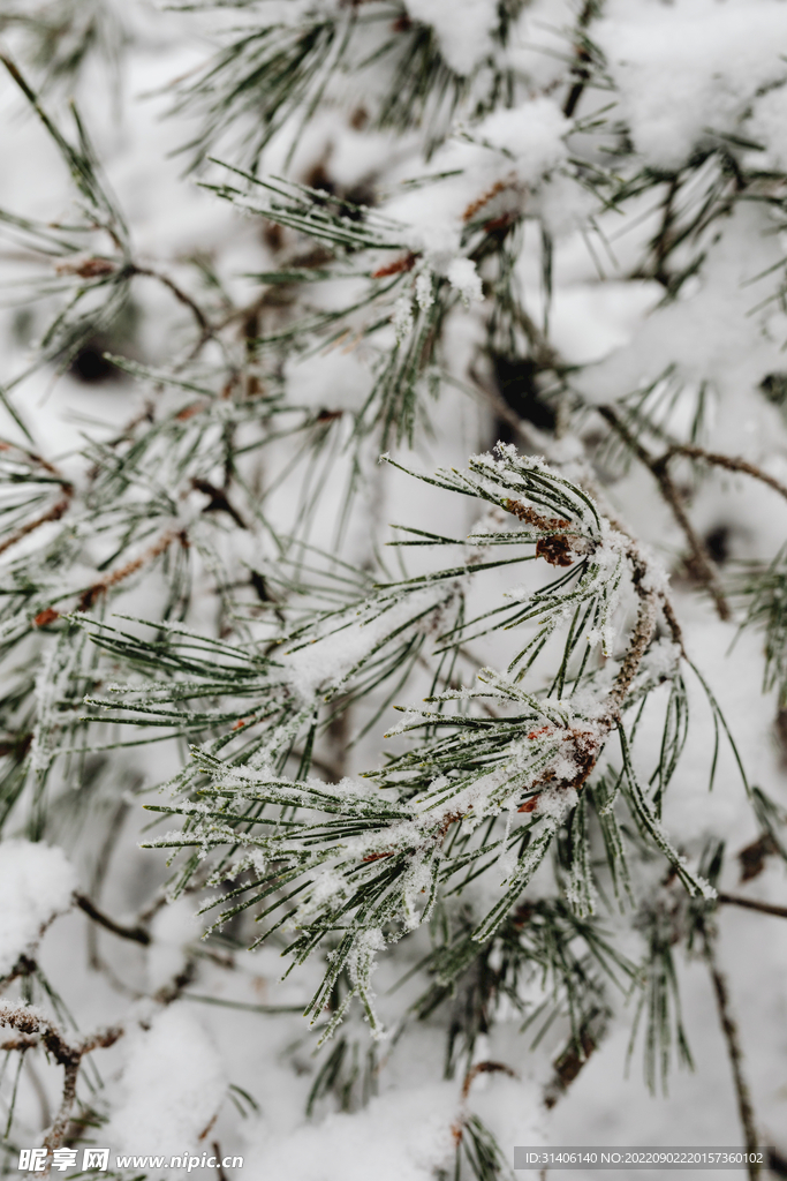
[request] How long would the clump of snow at pixel (482,178) be if I held it up to a ruler (centimeters)?
[reply] About 9.1 centimetres.
[request] What distance separates the thin branch at pixel (675,505) from the camera (centimeters)?
[reply] About 45.4 centimetres.
[request] What does the clump of snow at pixel (482,178) measure across (centimeters)?
[reply] About 6.3 centimetres.
[request] Distance of the clump of snow at pixel (482,178) from the lens (centimeters)?
[reply] About 38.1 centimetres.
